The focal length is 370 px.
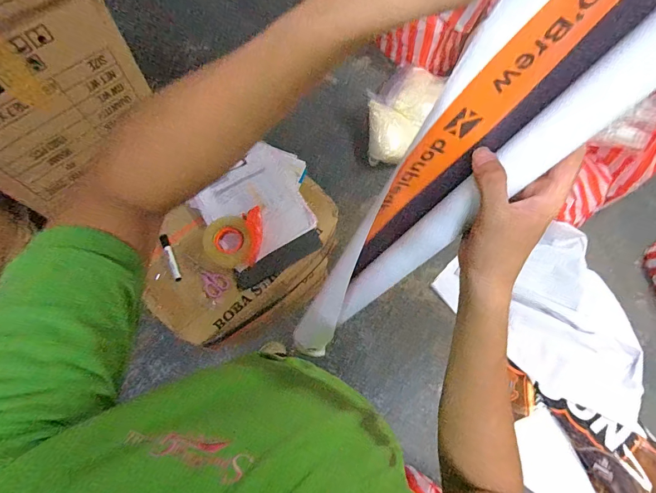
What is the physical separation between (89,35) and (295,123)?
0.513 m

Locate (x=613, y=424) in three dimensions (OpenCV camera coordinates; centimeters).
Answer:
(109.0, 67.9, 141.8)

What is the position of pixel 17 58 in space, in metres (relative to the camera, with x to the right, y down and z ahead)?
(-0.529, -0.319, 0.633)

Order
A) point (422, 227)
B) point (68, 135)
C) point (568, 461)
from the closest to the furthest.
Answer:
point (422, 227)
point (68, 135)
point (568, 461)

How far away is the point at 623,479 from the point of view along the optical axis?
4.459 ft

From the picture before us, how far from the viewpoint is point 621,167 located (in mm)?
1489

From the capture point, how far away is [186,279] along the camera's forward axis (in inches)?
38.38

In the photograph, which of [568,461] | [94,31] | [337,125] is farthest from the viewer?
[568,461]

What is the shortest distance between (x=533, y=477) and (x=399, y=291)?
34.03 inches

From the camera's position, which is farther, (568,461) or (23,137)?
(568,461)

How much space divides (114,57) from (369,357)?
1.309 metres

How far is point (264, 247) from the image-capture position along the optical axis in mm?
997

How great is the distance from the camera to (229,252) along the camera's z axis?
3.230 feet

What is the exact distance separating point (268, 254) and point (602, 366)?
1.353 metres

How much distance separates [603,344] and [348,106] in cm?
128.2

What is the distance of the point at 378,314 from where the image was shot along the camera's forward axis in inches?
61.08

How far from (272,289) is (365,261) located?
2.074 ft

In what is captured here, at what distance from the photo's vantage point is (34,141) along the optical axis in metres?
0.754

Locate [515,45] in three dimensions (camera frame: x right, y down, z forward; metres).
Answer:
(0.115, -0.124, 0.229)

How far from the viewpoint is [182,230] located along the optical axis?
3.294 feet

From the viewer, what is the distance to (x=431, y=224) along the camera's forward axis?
0.361m

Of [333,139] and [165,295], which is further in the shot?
[333,139]

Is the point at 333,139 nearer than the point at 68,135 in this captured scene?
No
